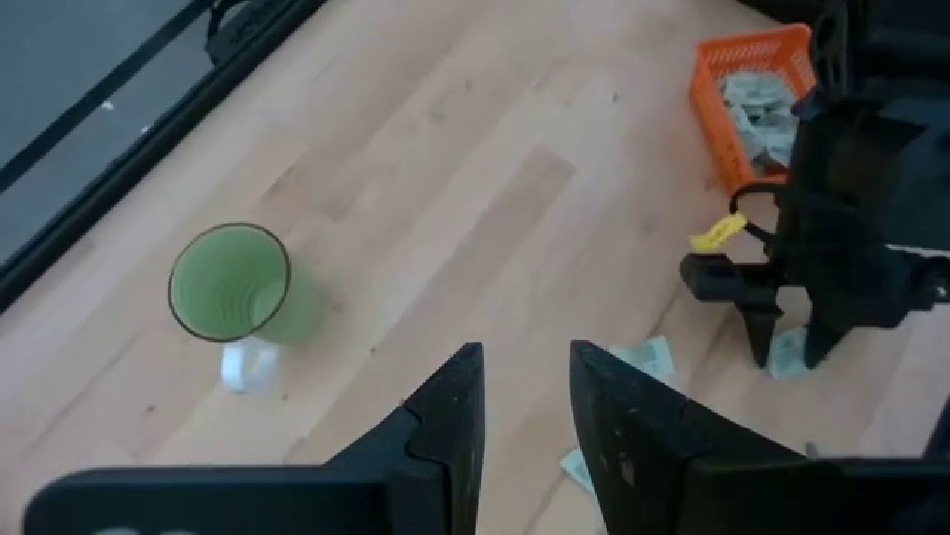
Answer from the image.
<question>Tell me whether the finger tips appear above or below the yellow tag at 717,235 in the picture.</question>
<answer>below</answer>
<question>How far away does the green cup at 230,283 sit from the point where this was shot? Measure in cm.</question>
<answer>38.3</answer>
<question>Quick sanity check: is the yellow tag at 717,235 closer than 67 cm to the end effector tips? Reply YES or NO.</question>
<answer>YES</answer>
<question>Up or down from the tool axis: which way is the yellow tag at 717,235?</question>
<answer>down</answer>
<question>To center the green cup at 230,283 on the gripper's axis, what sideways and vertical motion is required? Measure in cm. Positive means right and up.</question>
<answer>[-21.0, -8.3]</answer>
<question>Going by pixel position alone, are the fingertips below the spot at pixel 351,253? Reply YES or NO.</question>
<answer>YES</answer>
